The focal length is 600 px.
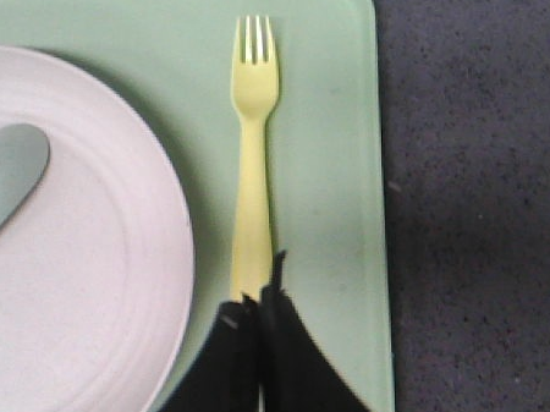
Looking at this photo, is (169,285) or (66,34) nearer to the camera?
(169,285)

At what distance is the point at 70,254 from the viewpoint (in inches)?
11.95

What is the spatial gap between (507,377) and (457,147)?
0.115 m

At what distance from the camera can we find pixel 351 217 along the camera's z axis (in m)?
0.309

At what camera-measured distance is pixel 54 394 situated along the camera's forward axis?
29.5cm

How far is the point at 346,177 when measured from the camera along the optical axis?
1.022 feet

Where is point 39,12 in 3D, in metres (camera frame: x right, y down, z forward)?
(-0.129, -0.106, 0.322)

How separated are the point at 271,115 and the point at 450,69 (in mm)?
97

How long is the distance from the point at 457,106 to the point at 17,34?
23.9 cm

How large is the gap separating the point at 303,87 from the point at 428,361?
15.1 cm

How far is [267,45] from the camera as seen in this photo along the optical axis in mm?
318

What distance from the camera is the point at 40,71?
29.5 cm

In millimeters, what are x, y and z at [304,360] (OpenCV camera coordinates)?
(4, 23, 90)

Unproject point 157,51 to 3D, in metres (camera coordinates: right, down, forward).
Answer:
(-0.064, -0.083, 0.320)

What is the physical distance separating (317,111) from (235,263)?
90 mm

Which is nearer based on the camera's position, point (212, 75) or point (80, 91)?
point (80, 91)

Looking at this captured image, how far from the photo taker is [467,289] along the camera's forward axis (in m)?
0.307

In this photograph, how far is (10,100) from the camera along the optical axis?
0.306 metres

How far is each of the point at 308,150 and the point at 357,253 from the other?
0.058 meters

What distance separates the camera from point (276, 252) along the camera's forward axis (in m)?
0.307
